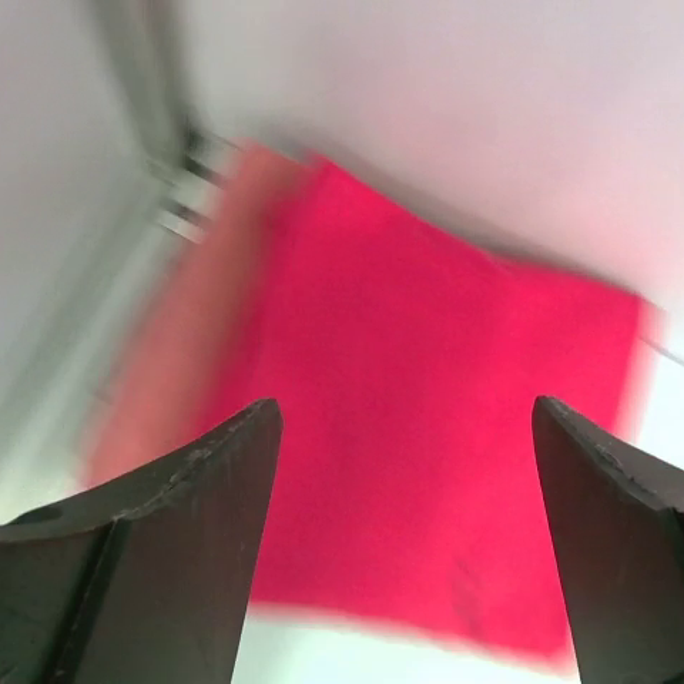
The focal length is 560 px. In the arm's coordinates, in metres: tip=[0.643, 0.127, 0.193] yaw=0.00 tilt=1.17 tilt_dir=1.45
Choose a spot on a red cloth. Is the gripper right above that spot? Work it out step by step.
Red cloth: pixel (403, 345)
Spot straight below the gripper: (335, 448)
Offset right in the image ≈ 0.035 m
Offset up in the image ≈ 0.055 m
Image right, in the arm's axes = (cos(yaw), sin(yaw)) = (cos(0.00), sin(0.00)) = (1.000, 0.000)
Image up, in the arm's axes = (-sin(yaw), cos(yaw)) = (0.000, 1.000)
Move = offset right × image right + offset up × image up = 0.035 × (1.000, 0.000) + 0.055 × (0.000, 1.000) = (0.035, 0.055) m
Goal = tip + move = (0.643, 0.127) + (0.035, 0.055) = (0.678, 0.182) m
Distance to move = √(0.035² + 0.055²) = 0.065 m
Lined up (within 0.02 m)? 0.065 ≥ 0.02, so no
